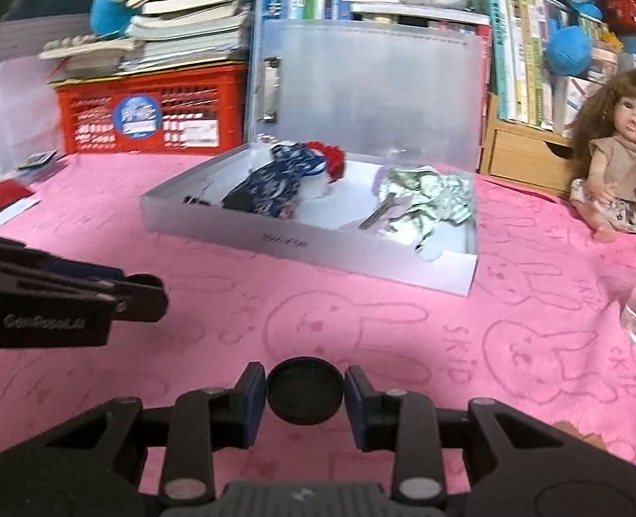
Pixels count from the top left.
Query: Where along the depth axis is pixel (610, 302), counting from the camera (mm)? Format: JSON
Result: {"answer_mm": 286}
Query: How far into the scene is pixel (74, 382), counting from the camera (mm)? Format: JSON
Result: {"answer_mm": 196}
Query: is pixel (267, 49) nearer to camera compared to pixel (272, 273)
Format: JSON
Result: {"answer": false}
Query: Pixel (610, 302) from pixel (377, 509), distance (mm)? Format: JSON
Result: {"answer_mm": 346}
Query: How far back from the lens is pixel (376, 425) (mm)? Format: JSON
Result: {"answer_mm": 90}
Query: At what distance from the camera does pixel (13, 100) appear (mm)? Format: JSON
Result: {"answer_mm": 505}
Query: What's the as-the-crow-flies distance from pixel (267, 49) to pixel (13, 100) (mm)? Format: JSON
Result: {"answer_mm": 451}
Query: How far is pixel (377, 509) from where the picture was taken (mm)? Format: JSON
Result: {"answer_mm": 50}
